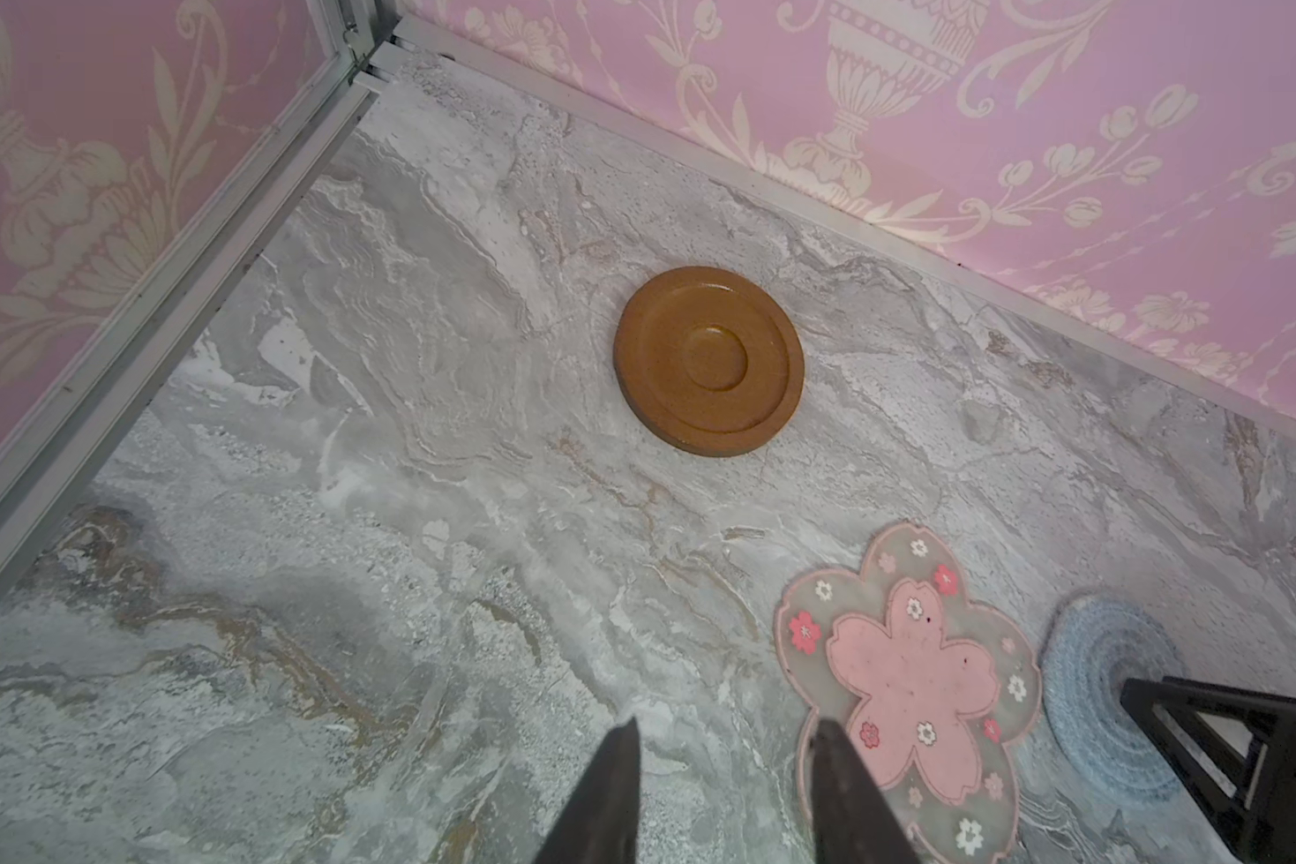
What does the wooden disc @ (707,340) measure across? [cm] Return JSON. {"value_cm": 10.7}
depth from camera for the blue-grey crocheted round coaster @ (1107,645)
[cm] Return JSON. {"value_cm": 35.1}
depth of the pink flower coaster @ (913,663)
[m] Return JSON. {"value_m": 0.313}
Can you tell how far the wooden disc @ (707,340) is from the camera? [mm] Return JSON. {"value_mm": 345}
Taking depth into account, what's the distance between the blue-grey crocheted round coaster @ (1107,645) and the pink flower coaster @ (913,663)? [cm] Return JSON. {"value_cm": 13.2}
